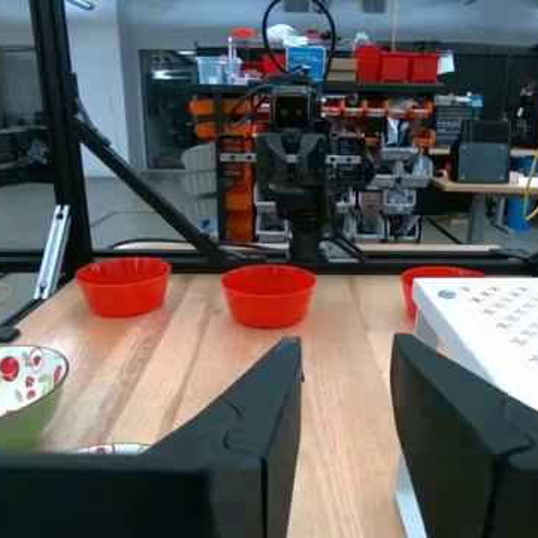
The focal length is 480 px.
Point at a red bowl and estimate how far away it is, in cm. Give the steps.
Position in the image: (124, 293)
Opposite edges: (81, 286), (166, 286)
Apparent size = 166 − 81 = 85 px
Actual size ≈ 10.6 cm
Depth = focal length × actual size ÷ apparent size = 480 × 10.6 ÷ 85 = 59.9 cm
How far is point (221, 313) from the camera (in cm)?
63.8
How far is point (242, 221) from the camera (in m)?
3.252
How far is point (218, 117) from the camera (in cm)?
309.8
